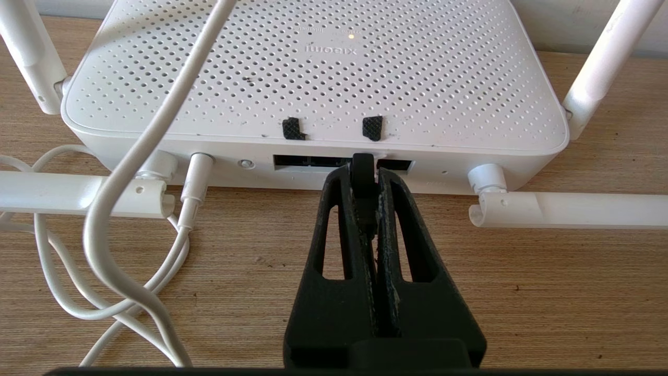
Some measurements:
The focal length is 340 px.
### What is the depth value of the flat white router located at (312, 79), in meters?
0.138 meters.

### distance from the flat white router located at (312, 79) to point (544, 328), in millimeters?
133 millimeters.

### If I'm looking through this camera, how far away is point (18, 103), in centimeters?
16.8 centimeters.

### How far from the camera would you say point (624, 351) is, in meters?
0.128 meters.

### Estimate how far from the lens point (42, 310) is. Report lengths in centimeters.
12.2 centimeters.

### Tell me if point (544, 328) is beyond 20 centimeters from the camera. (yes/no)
No.

